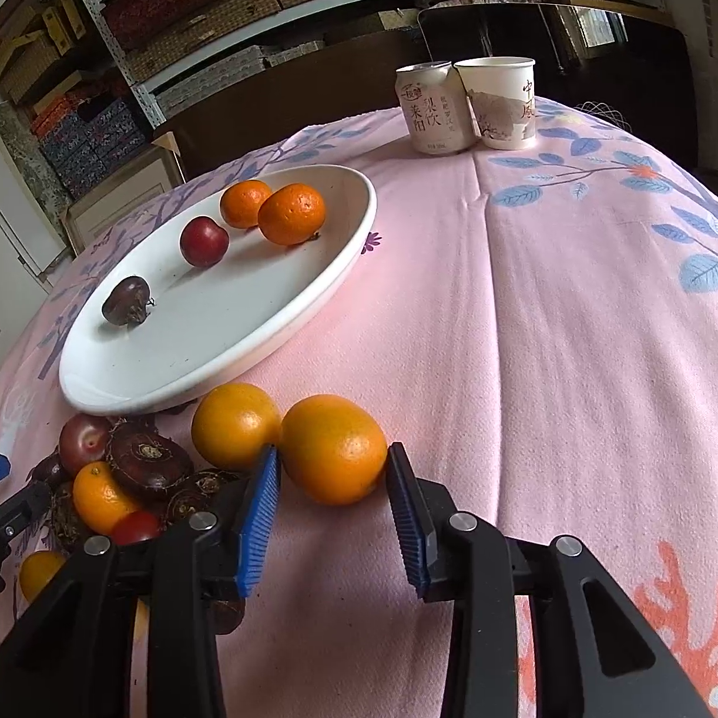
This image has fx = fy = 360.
Suppose a depth sensor's output is colored so far things are bright and near things are dark. Which of the large orange located at column 333, row 448 or the paper cup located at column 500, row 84 shows up brighter?
the paper cup
If every pixel's x is replaced by image width minus x, does the large orange located at column 333, row 448 then sit to the left or right of the paper cup?
right
Is the right half of the image free of the paper cup?
no
Suppose the image is a map with north at the top. Is the paper cup north of the large orange located at column 333, row 448?
yes
Looking from the bottom of the picture upward, is the paper cup seen earlier than the large orange located at column 333, row 448?
no
